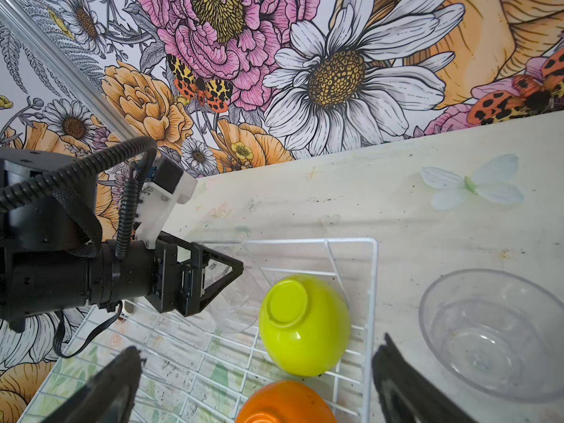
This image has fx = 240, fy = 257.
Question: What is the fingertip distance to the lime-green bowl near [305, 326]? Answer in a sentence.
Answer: Distance from the claw tips to the lime-green bowl near [305, 326] is estimated at 0.162 m.

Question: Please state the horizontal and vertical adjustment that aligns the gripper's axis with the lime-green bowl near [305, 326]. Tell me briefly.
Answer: Shift 0.052 m right and 0.108 m down.

